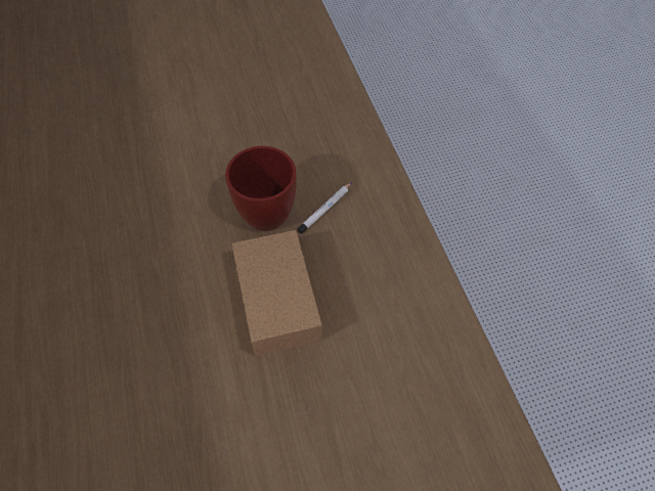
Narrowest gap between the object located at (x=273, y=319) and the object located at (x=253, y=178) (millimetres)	26
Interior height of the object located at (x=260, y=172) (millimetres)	92
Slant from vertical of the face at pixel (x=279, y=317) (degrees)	90
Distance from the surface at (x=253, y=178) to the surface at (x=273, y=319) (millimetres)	233
